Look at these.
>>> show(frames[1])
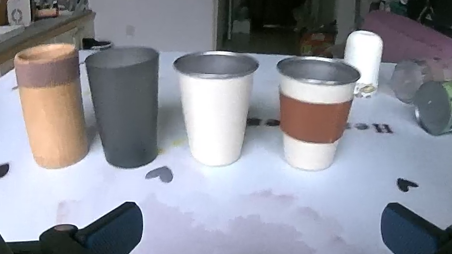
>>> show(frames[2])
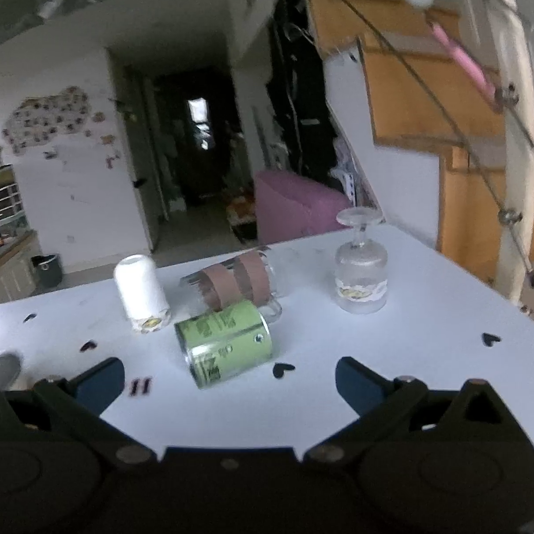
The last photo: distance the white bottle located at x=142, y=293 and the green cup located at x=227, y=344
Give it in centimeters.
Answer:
Approx. 17.4 centimetres
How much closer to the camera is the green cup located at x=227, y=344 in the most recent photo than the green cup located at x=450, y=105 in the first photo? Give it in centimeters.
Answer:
11.8 centimetres
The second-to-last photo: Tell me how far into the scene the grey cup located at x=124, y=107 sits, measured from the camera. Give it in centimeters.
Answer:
Approx. 32.7 centimetres
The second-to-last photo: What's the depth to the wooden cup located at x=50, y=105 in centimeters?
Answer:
Approx. 31.5 centimetres
